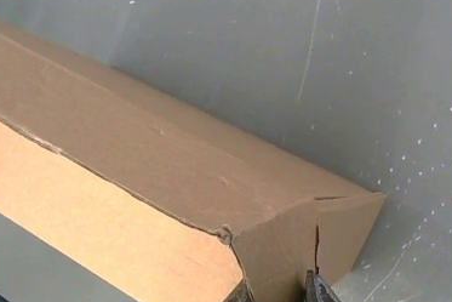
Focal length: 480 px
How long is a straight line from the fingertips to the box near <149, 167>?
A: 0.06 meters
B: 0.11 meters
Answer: A: 0.06 meters
